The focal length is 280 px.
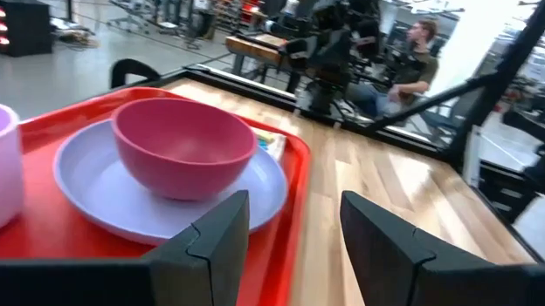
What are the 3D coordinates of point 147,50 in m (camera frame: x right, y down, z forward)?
(-1.923, -1.579, 4.334)

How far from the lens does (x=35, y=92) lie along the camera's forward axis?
2304 mm

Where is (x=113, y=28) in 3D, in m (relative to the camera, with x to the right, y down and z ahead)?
(-2.796, -2.189, 4.946)

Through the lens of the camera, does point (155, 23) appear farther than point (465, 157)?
Yes

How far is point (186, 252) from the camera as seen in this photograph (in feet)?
0.20

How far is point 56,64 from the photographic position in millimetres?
2953

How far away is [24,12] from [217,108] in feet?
11.98

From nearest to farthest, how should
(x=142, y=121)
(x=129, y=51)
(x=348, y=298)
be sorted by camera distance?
(x=348, y=298)
(x=142, y=121)
(x=129, y=51)

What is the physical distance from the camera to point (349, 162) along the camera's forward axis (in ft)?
1.85

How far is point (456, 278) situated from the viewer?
48mm

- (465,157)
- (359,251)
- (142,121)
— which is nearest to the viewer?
(359,251)

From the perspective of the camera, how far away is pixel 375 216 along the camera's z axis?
8.1 cm

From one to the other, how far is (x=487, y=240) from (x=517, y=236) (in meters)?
0.09

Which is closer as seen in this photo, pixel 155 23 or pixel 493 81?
pixel 493 81

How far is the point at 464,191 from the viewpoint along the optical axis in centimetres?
59.2

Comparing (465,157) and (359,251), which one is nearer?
(359,251)

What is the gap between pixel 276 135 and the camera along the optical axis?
1.744 ft

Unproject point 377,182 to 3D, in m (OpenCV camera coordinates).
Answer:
(0.193, 0.055, 0.517)

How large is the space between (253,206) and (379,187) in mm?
270

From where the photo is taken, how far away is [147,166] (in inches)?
9.97

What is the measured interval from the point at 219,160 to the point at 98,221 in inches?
6.21

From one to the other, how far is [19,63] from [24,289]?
373.1cm

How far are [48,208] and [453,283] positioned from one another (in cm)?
32.7
